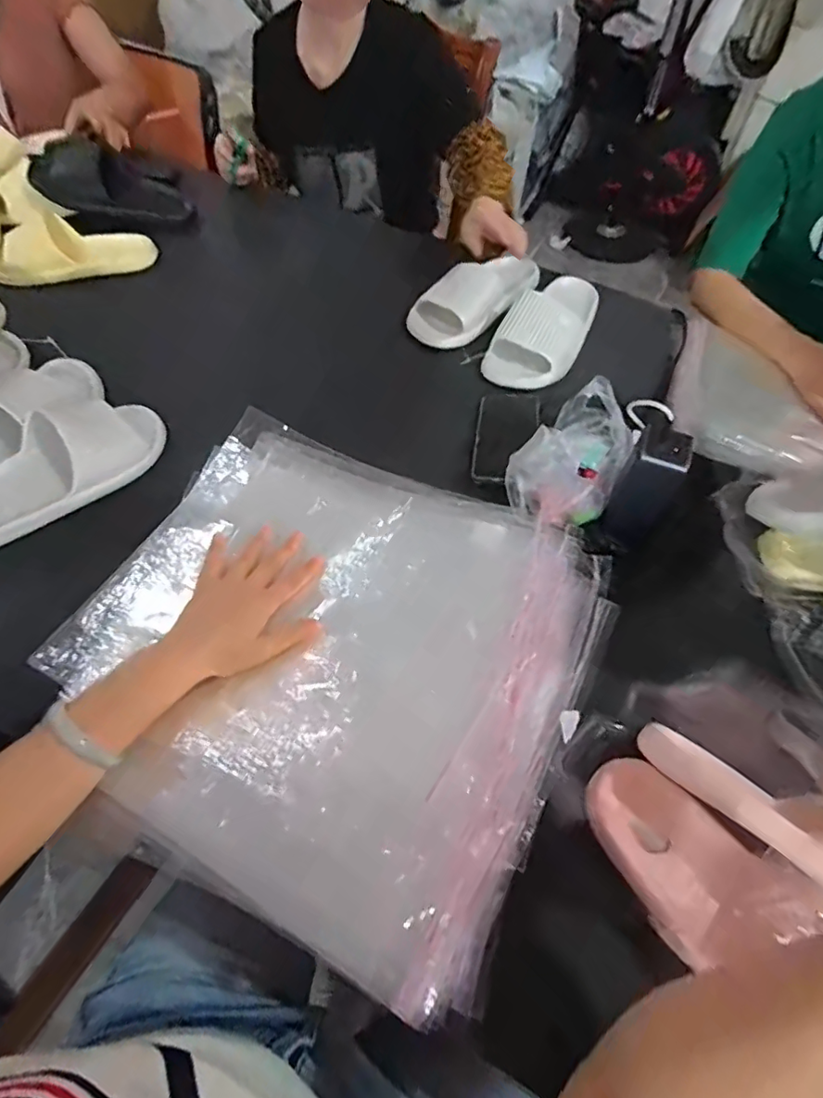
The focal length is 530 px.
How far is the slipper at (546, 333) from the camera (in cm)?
78.2
